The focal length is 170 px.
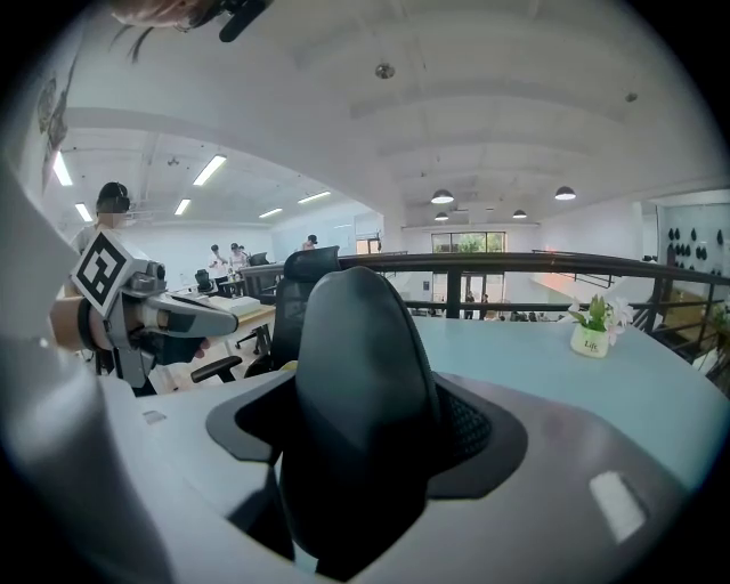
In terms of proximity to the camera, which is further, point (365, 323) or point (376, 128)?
point (376, 128)

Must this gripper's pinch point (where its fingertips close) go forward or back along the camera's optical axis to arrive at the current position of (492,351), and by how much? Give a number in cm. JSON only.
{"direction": "forward", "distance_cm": 29.6}

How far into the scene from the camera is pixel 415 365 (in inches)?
3.24

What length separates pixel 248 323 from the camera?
2.741 feet

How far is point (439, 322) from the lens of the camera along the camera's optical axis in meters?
0.637

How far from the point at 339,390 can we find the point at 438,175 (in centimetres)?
572.7

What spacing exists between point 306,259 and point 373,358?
32.71 inches

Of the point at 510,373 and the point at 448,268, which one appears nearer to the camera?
the point at 510,373

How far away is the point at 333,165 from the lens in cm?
230.5

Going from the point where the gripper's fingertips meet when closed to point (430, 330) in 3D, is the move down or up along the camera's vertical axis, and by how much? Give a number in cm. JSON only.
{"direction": "down", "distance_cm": 9.9}

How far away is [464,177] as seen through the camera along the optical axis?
13.598ft

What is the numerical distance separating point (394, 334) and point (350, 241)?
522.1 centimetres

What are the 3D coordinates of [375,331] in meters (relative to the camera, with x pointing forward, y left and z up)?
(0.084, -0.005, -0.022)

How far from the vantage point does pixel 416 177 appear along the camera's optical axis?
446.1cm

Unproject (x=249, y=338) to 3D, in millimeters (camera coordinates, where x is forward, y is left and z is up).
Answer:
(2070, 1615, -698)

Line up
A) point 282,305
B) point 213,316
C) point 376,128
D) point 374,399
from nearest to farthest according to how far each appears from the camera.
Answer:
point 374,399
point 213,316
point 282,305
point 376,128

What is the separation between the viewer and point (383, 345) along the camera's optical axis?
8.2cm

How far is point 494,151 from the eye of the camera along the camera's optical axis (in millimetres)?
2856

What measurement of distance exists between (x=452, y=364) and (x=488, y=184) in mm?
6274

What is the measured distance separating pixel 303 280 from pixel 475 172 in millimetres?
5556

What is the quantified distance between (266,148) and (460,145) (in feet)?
13.085

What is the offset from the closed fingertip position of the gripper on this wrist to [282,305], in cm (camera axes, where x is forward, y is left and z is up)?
(76.8, 44.5, -4.0)

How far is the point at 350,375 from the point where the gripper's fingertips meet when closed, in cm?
3.2

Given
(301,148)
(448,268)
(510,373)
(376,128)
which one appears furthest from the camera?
(376,128)

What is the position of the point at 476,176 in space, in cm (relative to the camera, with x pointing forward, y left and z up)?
(399.0, -320.3, 324.9)

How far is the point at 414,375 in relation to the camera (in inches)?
3.14

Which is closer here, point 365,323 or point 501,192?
point 365,323
